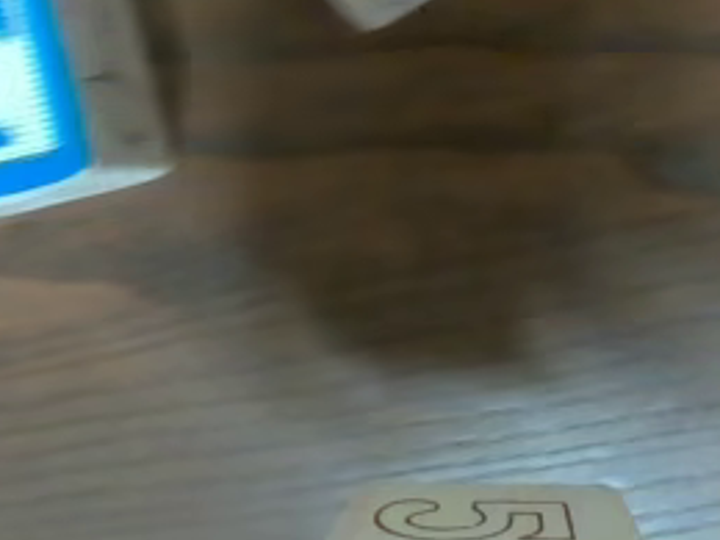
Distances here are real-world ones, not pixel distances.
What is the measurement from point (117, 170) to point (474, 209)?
0.052 metres

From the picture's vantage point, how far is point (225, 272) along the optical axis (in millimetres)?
146

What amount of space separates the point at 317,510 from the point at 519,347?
1.67 inches

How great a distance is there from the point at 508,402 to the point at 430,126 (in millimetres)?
45

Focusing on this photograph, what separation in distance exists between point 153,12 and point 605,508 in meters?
0.100

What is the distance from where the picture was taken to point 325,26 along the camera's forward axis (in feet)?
0.458

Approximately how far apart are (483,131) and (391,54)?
0.018m

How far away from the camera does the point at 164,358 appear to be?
14.8 cm

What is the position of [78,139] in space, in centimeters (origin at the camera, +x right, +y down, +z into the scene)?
(-3.4, -1.6, 11.5)

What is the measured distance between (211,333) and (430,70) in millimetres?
54

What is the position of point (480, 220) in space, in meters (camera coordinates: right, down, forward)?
(0.019, -0.008, 0.140)

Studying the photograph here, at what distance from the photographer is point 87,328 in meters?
0.149

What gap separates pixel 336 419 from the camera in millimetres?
146

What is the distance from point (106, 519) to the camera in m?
0.152

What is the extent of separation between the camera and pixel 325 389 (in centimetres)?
14.5

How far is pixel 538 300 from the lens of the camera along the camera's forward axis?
140mm

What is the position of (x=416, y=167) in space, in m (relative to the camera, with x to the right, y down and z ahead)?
(0.009, -0.016, 0.140)

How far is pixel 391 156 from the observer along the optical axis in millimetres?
140
